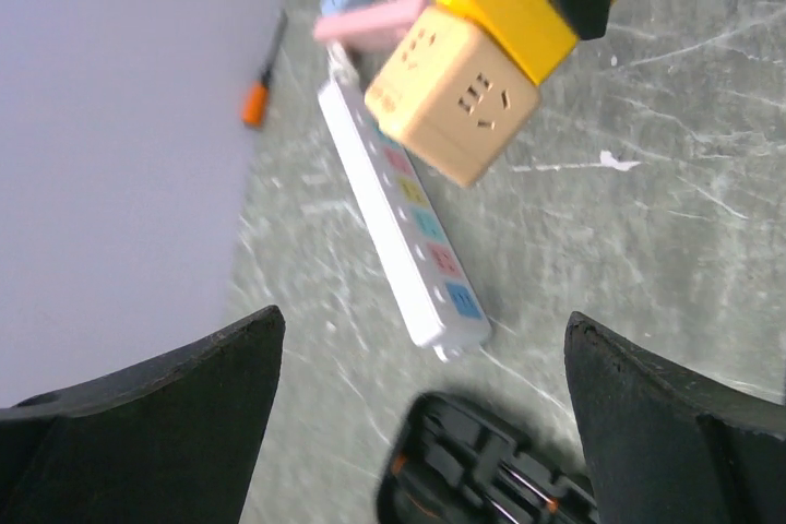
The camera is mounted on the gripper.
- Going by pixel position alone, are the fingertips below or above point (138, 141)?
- below
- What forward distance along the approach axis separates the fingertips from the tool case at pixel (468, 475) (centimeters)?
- 2.9 centimeters
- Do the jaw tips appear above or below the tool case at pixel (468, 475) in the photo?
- above
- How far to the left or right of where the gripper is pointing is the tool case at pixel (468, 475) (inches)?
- right 1.1 inches
